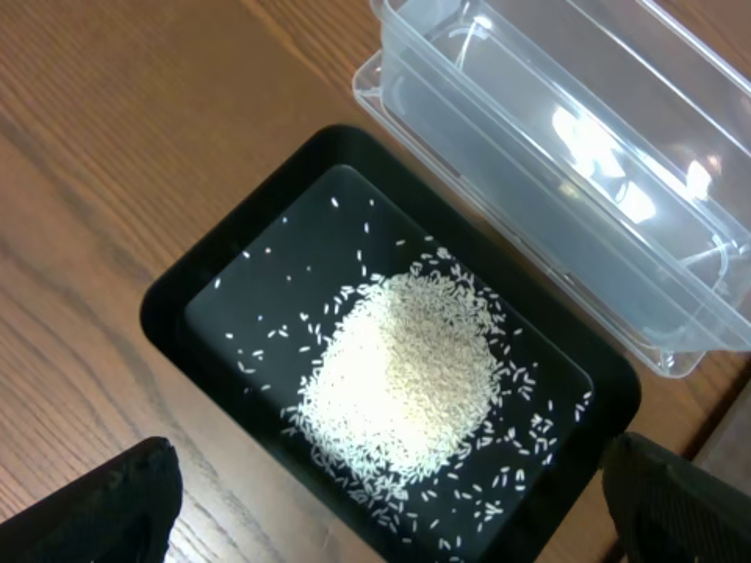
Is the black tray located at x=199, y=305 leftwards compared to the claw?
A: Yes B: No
A
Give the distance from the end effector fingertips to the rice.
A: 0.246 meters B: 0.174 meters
A
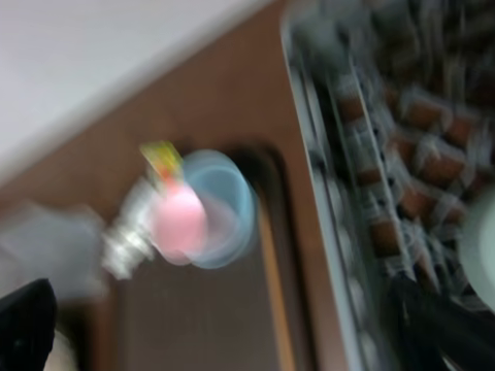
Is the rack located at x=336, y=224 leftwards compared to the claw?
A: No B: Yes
A
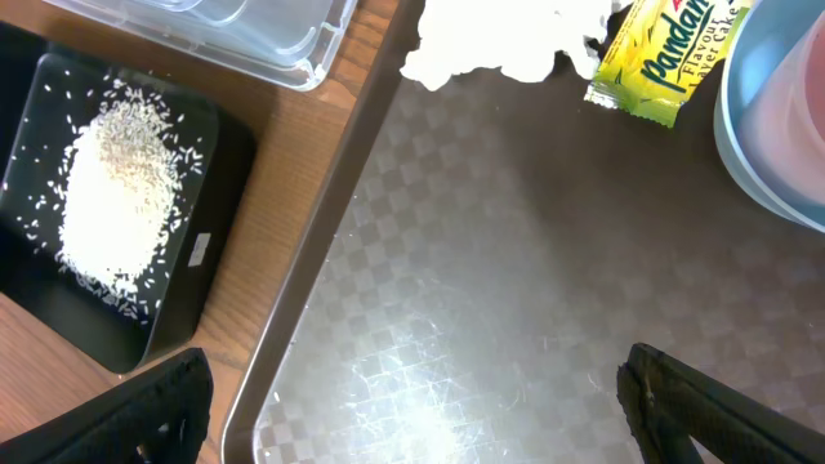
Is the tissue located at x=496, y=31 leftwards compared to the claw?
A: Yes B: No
B
